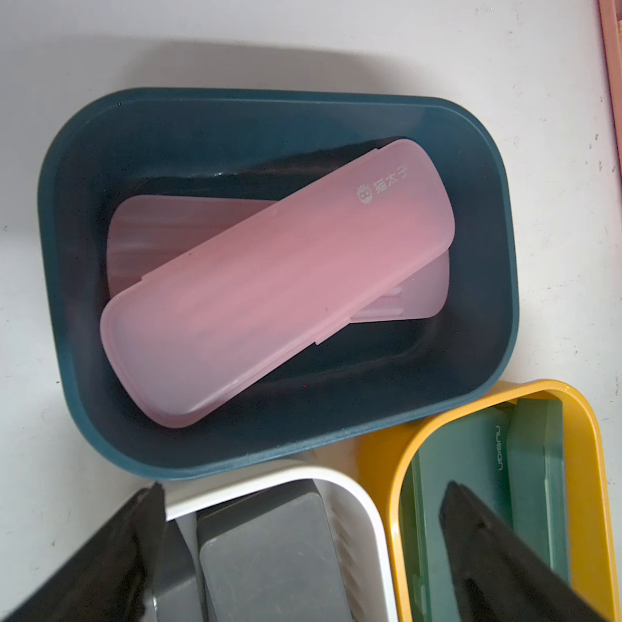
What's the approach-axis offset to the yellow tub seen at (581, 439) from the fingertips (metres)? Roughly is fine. approximately 0.11m
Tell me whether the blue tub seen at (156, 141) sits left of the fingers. yep
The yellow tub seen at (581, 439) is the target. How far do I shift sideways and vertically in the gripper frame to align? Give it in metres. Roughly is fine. 0.19m right, 0.10m down
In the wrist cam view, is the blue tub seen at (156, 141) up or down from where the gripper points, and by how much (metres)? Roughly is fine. 0.08m up
